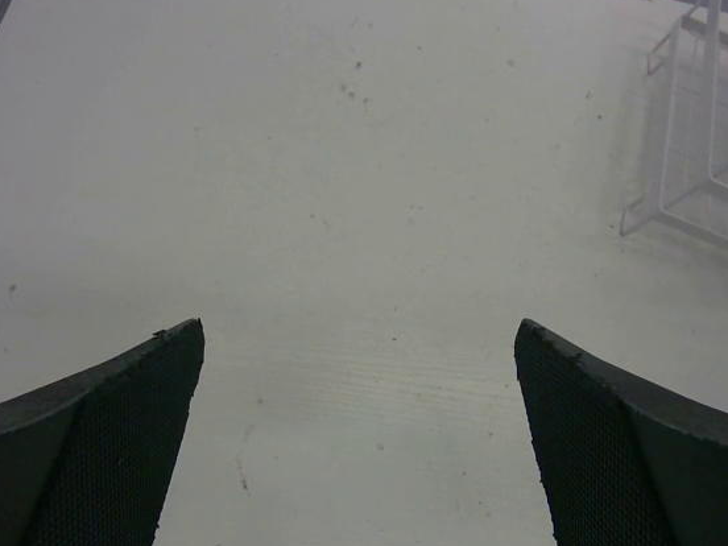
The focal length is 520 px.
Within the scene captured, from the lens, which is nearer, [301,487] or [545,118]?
[301,487]

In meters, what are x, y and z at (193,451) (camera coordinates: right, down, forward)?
(-0.115, 0.121, 0.350)

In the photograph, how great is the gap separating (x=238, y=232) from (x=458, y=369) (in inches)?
8.08

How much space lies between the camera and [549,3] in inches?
22.57

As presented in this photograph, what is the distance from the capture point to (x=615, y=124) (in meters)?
0.525

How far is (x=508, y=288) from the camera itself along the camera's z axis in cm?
43.5

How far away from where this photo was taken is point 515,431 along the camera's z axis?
39.1cm

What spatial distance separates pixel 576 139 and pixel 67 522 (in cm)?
52.6

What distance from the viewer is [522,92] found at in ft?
1.698

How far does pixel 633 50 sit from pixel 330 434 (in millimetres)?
535

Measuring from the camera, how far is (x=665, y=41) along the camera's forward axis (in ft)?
1.854

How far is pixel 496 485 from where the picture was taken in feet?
1.228

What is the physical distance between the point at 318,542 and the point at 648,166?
464 mm

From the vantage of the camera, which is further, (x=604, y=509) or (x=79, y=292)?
(x=79, y=292)

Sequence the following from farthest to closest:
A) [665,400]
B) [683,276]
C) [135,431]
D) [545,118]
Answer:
[545,118] → [683,276] → [135,431] → [665,400]

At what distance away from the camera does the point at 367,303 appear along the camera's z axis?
408mm

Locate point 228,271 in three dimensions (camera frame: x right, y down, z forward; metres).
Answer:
(-0.104, -0.002, 0.400)

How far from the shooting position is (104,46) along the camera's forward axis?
0.455 meters

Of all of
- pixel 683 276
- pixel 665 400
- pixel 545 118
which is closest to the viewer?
pixel 665 400

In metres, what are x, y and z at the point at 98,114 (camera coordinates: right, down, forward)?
(-0.221, -0.132, 0.431)

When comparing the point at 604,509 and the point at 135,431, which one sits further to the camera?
the point at 135,431

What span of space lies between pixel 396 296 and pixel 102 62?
1.068 ft

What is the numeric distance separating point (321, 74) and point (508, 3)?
0.244 metres
